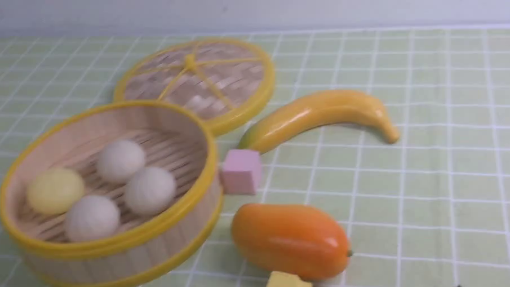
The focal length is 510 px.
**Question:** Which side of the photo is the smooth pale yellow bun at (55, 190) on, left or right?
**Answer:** Left.

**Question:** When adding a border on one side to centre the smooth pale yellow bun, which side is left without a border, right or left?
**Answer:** Right.

